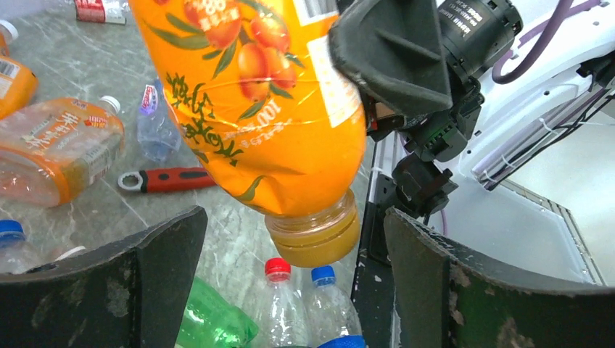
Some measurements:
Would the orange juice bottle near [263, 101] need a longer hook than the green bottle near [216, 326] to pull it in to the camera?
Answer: no
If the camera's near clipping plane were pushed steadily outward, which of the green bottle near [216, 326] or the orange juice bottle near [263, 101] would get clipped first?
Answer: the orange juice bottle
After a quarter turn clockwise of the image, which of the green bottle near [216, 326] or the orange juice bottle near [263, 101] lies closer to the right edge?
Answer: the orange juice bottle
